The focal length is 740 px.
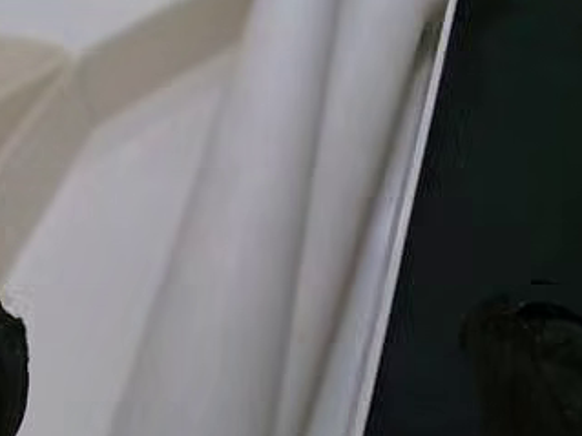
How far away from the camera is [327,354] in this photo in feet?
0.61

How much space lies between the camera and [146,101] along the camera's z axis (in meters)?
0.26

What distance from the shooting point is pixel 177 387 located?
151 mm

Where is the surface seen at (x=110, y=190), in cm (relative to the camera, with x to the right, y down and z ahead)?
(-6.1, -0.9, 24.1)

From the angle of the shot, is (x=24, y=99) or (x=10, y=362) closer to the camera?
(x=10, y=362)

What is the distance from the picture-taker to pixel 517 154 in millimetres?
268

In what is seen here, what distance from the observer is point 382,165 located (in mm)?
228

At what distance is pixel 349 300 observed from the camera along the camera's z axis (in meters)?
0.20

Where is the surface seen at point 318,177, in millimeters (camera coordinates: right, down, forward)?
(7, -11, 211)

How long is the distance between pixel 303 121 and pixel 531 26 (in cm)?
14.8

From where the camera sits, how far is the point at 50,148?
239mm

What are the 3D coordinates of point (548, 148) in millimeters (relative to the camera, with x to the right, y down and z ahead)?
(88, -24, 271)

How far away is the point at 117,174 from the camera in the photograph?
0.804 ft

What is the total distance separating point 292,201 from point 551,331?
0.11 meters

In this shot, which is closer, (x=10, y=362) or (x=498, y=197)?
(x=10, y=362)

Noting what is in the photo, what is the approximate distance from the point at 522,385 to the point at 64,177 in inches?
7.31

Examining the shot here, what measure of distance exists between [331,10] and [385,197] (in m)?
0.07

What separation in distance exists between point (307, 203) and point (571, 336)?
11.6cm

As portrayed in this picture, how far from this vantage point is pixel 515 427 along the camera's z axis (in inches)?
3.60

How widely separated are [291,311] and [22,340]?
0.09 m
